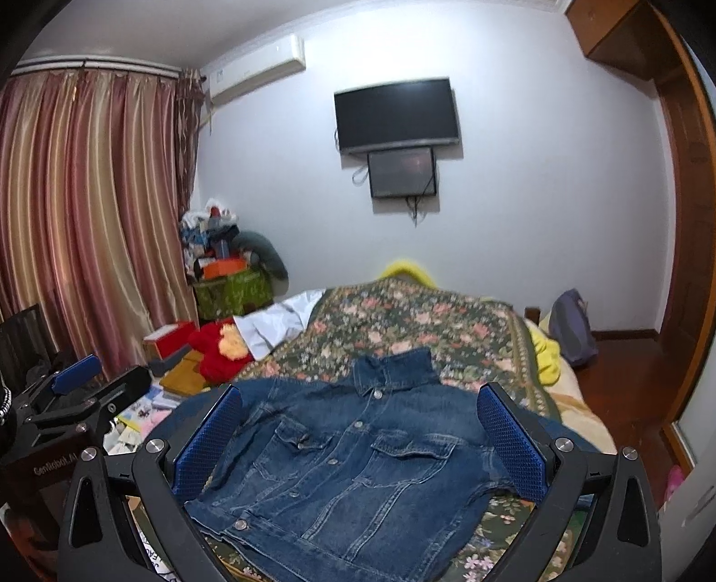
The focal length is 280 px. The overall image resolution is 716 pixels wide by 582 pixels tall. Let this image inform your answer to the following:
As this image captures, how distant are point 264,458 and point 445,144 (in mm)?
1722

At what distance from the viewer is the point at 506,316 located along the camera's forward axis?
812 millimetres

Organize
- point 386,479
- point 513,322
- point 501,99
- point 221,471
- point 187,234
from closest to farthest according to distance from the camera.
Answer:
point 386,479, point 221,471, point 513,322, point 501,99, point 187,234

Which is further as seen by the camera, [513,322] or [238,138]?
[238,138]

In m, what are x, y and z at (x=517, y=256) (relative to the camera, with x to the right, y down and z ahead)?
(0.995, -0.222, 1.533)

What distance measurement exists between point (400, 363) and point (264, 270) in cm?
164.1

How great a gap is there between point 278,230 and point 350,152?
774mm

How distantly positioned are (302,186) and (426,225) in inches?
34.70

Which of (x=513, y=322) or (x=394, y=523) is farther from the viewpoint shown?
(x=513, y=322)

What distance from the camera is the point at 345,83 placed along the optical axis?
149.3 centimetres

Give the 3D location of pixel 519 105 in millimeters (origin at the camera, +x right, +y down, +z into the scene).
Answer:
(988, -1154, 1218)

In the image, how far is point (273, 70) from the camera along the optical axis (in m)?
1.488

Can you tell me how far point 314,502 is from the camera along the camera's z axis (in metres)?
0.276

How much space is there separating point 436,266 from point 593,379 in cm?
124.6

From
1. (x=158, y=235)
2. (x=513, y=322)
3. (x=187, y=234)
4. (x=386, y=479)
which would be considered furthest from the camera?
(x=187, y=234)

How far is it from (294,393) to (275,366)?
15.1 cm

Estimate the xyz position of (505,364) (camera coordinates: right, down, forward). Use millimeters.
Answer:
(359, 175, 594)

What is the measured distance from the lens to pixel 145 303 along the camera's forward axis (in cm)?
155.5

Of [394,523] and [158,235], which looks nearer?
[394,523]

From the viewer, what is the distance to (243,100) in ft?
5.660

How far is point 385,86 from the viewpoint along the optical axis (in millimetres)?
1385

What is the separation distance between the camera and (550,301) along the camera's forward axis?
153.3 centimetres

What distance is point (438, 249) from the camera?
5.547ft
